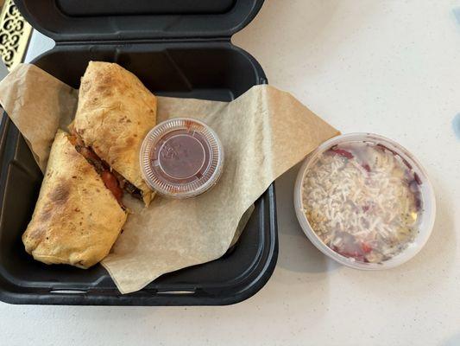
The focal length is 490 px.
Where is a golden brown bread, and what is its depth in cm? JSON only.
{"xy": [116, 118], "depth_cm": 40.0}
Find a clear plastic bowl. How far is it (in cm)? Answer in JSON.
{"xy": [424, 194], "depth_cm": 37.6}
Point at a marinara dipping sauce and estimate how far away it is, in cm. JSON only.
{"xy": [181, 157], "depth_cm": 40.6}
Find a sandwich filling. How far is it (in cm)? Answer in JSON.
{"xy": [106, 171], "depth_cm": 41.0}
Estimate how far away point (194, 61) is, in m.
0.42
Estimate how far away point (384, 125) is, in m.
0.42
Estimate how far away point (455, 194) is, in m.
0.40
